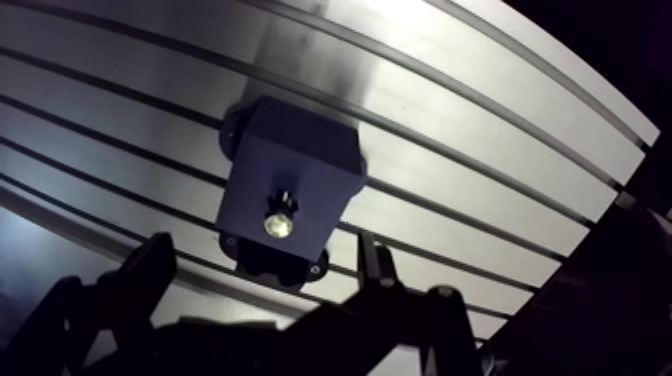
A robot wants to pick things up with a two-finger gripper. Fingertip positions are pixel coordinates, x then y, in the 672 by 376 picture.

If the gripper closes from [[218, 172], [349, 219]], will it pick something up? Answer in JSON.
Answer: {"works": true}

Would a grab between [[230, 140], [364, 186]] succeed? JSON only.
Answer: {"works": true}

